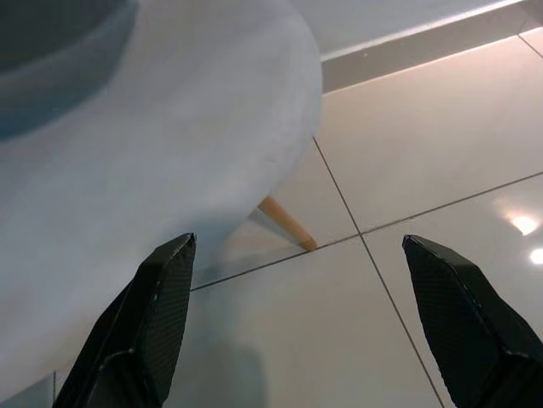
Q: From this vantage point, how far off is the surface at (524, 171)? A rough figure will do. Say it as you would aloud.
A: Seventy-six centimetres
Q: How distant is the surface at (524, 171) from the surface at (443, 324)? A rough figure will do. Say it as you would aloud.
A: Eighty-five centimetres
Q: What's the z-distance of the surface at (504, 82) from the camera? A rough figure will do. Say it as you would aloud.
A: Eighty-eight centimetres
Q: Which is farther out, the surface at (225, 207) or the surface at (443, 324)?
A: The surface at (225, 207)
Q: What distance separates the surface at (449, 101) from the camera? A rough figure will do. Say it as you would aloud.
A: Eighty-seven centimetres
